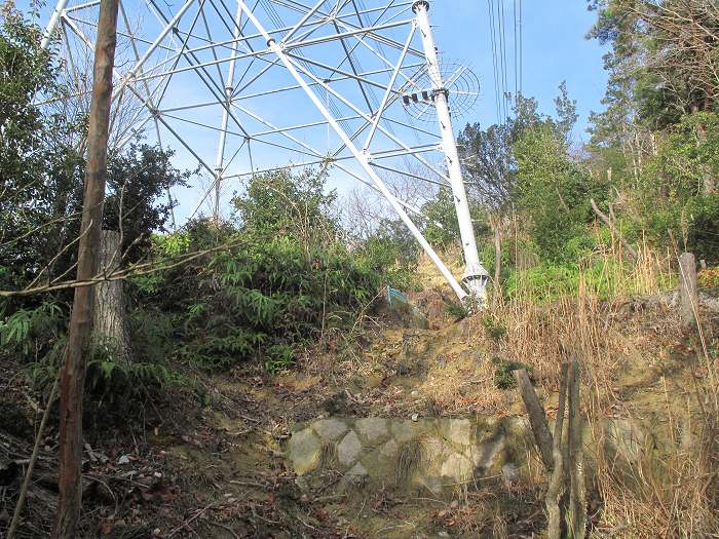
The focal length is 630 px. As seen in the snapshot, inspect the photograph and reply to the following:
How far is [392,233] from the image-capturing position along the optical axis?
16047 millimetres

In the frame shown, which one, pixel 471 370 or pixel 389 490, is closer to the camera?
pixel 389 490

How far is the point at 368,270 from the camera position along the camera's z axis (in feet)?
33.3

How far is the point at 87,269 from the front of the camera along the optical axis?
10.6 feet

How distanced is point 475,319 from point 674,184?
6.45 meters

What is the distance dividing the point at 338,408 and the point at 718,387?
13.6 feet

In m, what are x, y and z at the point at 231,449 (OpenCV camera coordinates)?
(-1.28, 1.79, 6.29)

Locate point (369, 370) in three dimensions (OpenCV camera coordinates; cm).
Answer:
(13, 131, 820)

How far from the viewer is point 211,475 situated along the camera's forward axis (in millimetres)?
5480

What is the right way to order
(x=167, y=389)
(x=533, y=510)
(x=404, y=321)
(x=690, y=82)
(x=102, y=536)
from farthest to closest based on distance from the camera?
(x=690, y=82) → (x=404, y=321) → (x=167, y=389) → (x=533, y=510) → (x=102, y=536)

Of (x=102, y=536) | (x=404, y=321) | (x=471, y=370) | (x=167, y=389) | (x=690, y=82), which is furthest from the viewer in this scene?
(x=690, y=82)

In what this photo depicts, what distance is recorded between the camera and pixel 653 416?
562cm

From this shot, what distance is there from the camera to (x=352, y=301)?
9781 mm

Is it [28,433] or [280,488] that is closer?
[28,433]

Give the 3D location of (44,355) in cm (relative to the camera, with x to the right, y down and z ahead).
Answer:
(-288, 79, 576)

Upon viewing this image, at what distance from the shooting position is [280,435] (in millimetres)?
6777

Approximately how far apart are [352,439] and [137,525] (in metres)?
2.67

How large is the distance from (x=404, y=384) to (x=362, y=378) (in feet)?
1.84

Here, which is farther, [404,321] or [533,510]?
[404,321]

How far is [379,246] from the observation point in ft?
37.1

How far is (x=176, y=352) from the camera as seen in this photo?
803 centimetres

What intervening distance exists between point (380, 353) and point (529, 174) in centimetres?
1060

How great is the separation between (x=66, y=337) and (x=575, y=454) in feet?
14.3
